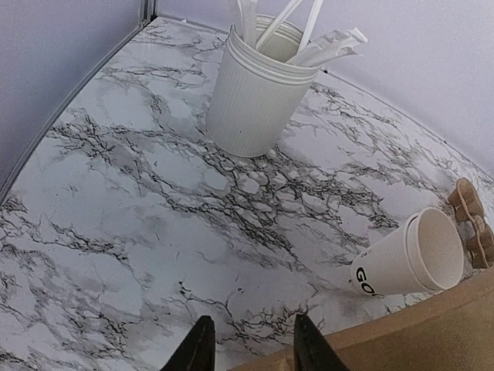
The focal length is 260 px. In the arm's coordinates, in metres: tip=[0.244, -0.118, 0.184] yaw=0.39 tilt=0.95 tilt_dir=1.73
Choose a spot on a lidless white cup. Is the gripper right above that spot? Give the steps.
Lidless white cup: at (259, 90)
Going straight down, the gripper lands at: (203, 320)
Offset right in the picture ≈ 0.028 m
Offset up in the picture ≈ 0.208 m
Picture right, in the arm's axes = (cos(yaw), sin(yaw)) = (cos(0.39), sin(0.39)) = (0.925, 0.380)
Picture up, in the arm's axes = (-sin(yaw), cos(yaw)) = (-0.380, 0.925)
Move = offset right · picture right + offset up · picture up = 0.028 · (0.925, 0.380) + 0.208 · (-0.380, 0.925) = (-0.053, 0.203) m
New position = tip + move = (0.244, -0.118) + (-0.053, 0.203) = (0.191, 0.085) m
Distance to move = √((-0.053)² + 0.203²) = 0.210 m
Lined up (within 0.02 m)? 0.210 ≥ 0.02, so no
